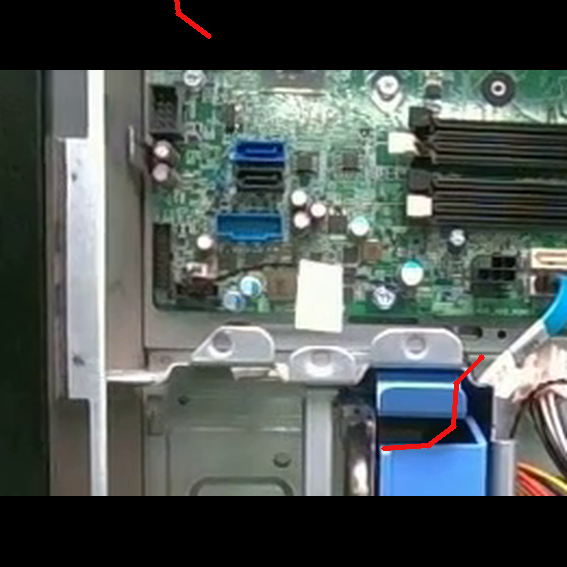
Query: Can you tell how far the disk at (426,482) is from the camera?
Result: Looks like 15.8 centimetres.
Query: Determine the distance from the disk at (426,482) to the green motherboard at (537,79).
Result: The distance is about 19.3 centimetres.
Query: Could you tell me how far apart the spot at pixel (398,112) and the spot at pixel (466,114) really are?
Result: approx 2.3 centimetres
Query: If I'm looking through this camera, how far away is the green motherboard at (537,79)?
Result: I'd say 30.5 centimetres.
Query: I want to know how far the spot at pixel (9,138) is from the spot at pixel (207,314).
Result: I get 16.0 centimetres.
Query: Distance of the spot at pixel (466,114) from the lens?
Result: Close to 30.4 centimetres.
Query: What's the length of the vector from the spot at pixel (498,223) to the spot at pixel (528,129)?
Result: It comes to 3.4 centimetres.
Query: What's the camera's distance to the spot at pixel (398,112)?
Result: Around 30.6 centimetres.
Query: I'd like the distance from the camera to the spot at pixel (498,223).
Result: I'd say 29.6 centimetres.
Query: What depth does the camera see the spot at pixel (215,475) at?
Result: Close to 31.2 centimetres.
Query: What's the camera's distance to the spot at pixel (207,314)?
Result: The depth is 30.6 centimetres.
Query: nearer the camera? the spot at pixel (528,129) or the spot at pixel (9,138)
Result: Closer: the spot at pixel (9,138)
